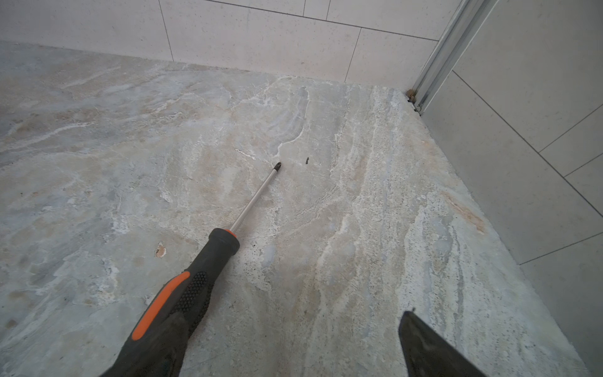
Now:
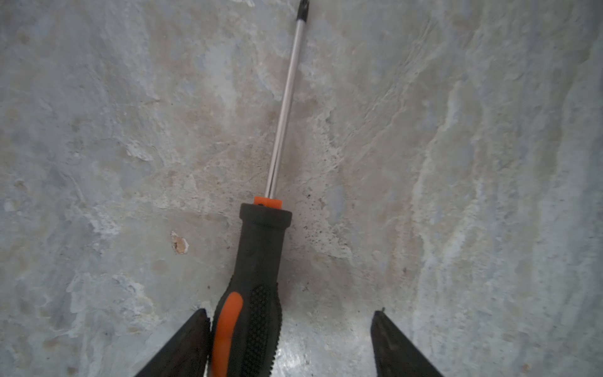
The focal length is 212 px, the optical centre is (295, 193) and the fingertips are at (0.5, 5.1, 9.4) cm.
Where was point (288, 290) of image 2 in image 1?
[219, 303]
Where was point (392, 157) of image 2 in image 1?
[308, 239]
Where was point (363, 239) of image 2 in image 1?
[281, 282]
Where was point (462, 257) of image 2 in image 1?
[346, 314]
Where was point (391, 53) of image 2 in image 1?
[315, 193]
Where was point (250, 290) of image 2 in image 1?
[196, 272]
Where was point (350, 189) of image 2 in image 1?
[280, 249]
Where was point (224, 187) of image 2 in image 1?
[205, 227]
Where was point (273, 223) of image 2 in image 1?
[228, 242]
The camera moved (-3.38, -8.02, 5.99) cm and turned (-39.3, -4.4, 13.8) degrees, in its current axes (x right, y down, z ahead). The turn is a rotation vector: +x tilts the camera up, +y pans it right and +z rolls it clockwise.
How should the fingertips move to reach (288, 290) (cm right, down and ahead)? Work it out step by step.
Same point in image 1: (219, 303)
Lens distortion: small
With the camera's turn undone = (219, 303) rotated by (39.3, 4.4, -13.8) degrees = (253, 160)
Shift in y = 160 - 290 = -130 px
Pixels from centre = 160 - 193 = -33 px
Depth = (focal length × move down - pixels from centre × move ahead) / shift = (212 × (-8.02) - (-33) × 5.99) / (-130) = (-1700.24 - (-197.67)) / (-130) = -1502.57 / (-130) = 11.6 cm
Right of the camera ≈ -0.4 cm
Down from the camera ≈ 4.9 cm
From the fingertips = (right, down, depth) - fingertips = (-0.4, 4.9, 11.6) - (0.5, 5.1, 9.4) = (-0.9, -0.2, 2.2) cm
Between the fingers? no
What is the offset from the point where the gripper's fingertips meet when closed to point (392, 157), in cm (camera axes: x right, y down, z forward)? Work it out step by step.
Same point in image 1: (308, 239)
Lens distortion: small, but non-square pixels can throw off triangulation
Depth by eye ≈ 11.6 cm
Right of the camera ≈ 5.3 cm
Down from the camera ≈ -1.8 cm
From the fingertips = (right, down, depth) - fingertips = (5.3, -1.8, 11.6) - (0.5, 5.1, 9.4) = (4.8, -6.9, 2.2) cm
Between the fingers? no
